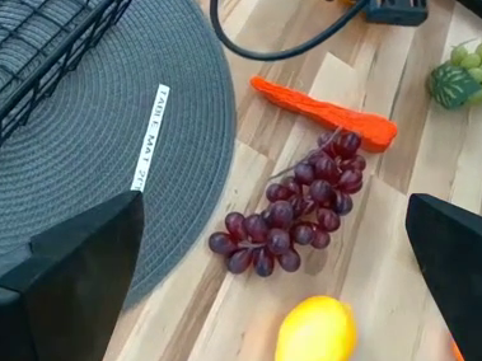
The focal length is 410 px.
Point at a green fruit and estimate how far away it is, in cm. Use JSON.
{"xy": [471, 61], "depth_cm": 44.2}
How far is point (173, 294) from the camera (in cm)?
29.9
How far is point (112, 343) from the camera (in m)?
0.274
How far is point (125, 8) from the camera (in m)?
0.332
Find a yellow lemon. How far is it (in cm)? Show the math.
Position in the image: (318, 327)
Opposite edges: (279, 331), (356, 331)
Size in pixels = 356 - 279 = 77 px
Real size: about 5.5 cm
Depth = focal length * real size / size in pixels = 410 * 5.5 / 77 = 29.3 cm
